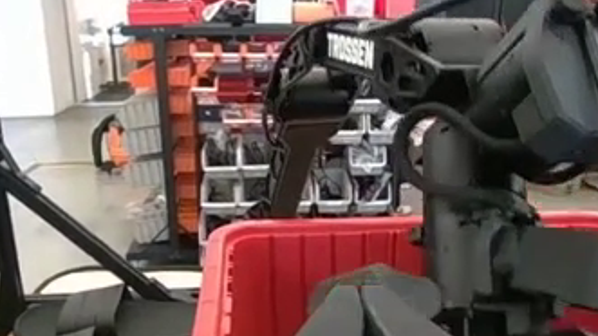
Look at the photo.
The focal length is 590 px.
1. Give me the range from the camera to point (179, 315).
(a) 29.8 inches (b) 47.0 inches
a
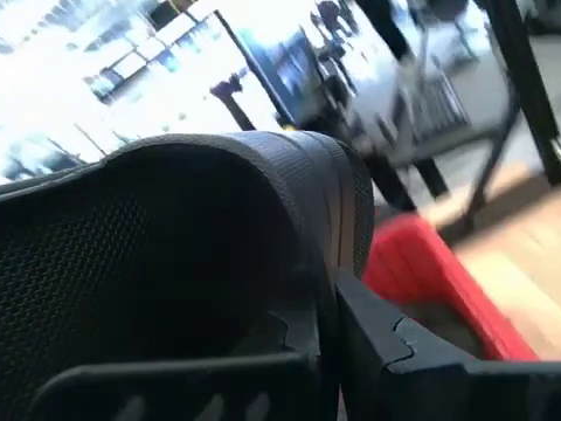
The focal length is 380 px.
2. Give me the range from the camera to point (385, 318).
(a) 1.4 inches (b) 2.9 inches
b
